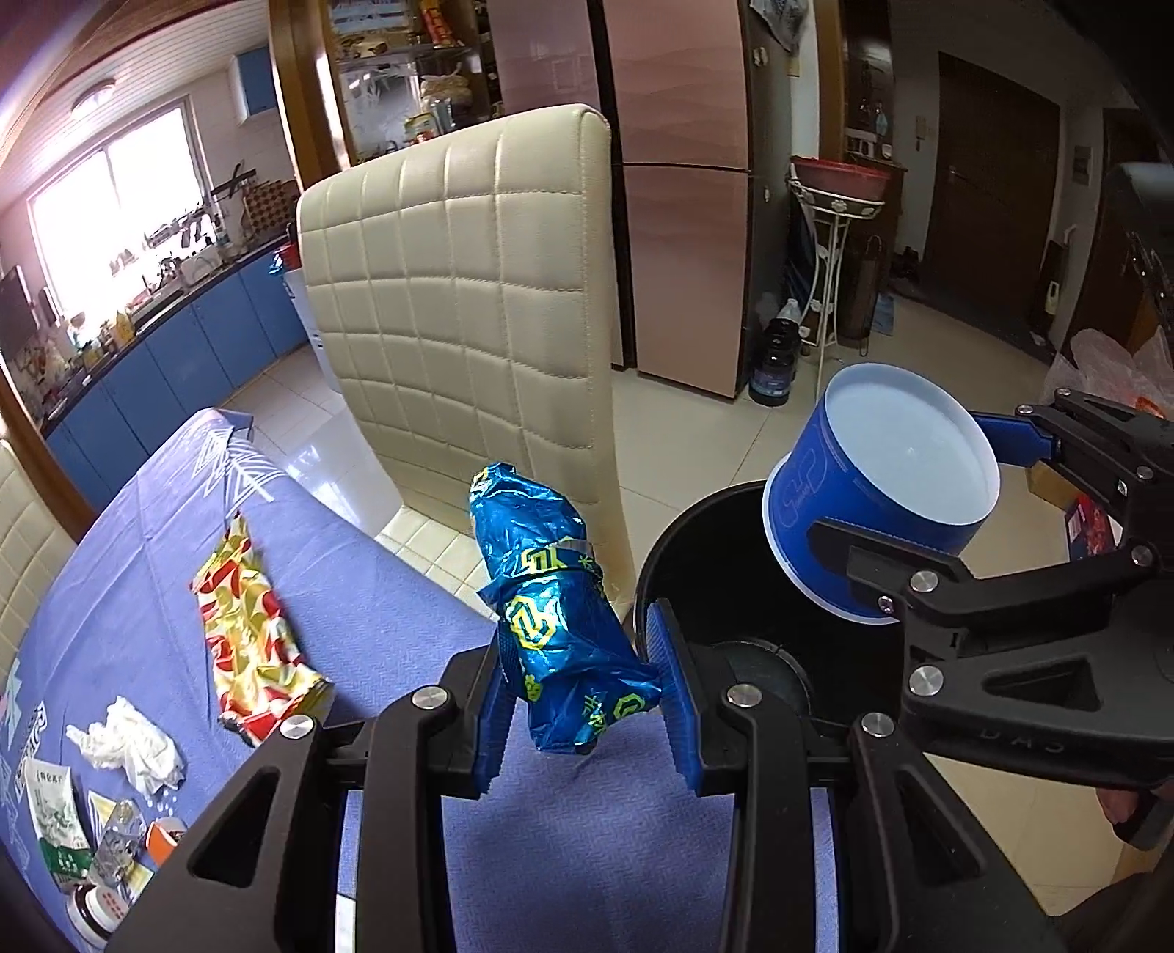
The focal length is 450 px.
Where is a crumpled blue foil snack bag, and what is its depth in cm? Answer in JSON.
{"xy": [558, 608], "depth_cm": 9.3}
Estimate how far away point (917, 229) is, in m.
2.319
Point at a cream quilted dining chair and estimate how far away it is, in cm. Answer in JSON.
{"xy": [469, 322], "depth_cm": 34.0}
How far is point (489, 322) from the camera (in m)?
0.325
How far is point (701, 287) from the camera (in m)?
1.254
